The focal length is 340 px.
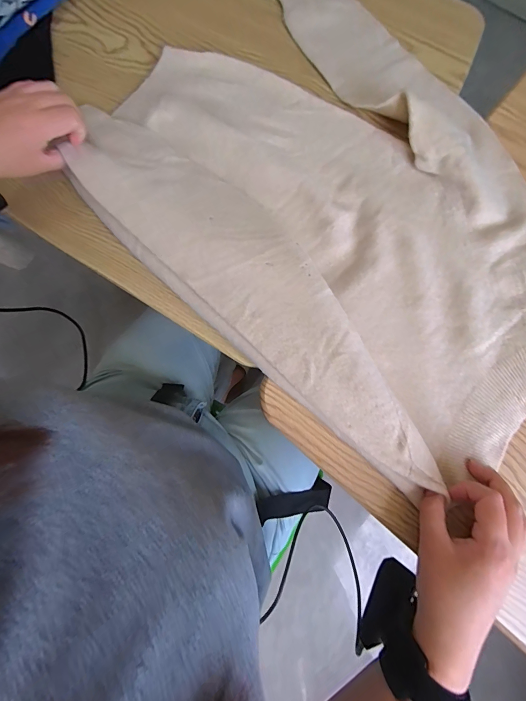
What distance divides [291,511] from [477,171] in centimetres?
50.3

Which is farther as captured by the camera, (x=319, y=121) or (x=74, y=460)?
(x=319, y=121)

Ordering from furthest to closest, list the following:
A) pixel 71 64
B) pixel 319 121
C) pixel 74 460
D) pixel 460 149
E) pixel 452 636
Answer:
pixel 71 64 → pixel 319 121 → pixel 460 149 → pixel 452 636 → pixel 74 460

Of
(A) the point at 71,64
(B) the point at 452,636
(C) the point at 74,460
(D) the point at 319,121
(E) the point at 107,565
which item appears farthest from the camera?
(A) the point at 71,64

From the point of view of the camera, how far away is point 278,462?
0.523 meters

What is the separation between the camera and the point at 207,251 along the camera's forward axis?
340mm

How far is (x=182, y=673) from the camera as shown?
18.0 centimetres

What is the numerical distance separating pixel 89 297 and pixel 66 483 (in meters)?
1.073

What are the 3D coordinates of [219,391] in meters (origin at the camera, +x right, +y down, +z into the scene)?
(-0.113, 0.102, 0.920)

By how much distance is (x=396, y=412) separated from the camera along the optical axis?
0.302m

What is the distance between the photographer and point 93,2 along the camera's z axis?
17.44 inches

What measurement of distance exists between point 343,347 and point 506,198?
0.265 metres

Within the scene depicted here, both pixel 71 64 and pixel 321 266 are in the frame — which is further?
pixel 71 64

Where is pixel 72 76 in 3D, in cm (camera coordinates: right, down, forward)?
(-24.9, -36.3, 42.5)

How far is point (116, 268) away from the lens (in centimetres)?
38.4

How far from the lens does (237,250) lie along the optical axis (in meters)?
0.336

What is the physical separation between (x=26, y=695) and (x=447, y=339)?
36.3 centimetres

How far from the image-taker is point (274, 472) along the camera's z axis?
514 millimetres

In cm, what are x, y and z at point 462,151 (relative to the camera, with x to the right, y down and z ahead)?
(21.7, -21.5, 32.9)

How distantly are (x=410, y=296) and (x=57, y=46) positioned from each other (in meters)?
0.556

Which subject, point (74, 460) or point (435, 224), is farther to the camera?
point (435, 224)

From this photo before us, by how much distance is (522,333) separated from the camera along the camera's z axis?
326 mm

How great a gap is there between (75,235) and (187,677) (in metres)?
0.400
